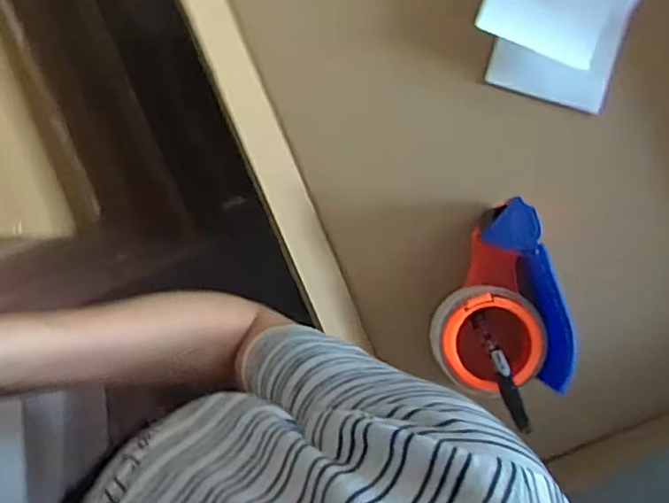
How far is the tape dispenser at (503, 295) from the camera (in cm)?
50.7
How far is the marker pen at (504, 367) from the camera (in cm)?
47.9
